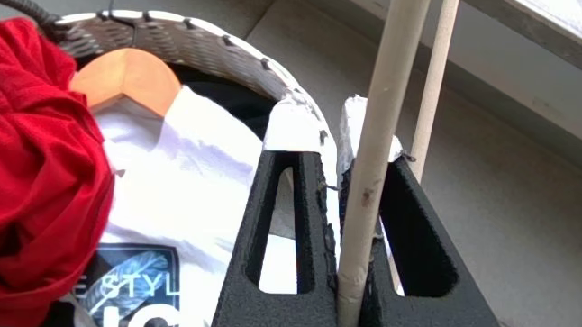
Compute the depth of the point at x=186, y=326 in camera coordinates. 43.4 cm.
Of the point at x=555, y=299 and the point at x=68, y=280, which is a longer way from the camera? The point at x=555, y=299.
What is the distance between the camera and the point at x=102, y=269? 43.9 cm.
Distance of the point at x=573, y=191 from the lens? 78.8 cm.
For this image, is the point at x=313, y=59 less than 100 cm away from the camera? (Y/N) Y.
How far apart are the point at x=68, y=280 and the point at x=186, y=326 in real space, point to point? 9.1 cm.
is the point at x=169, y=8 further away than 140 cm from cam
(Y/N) N.
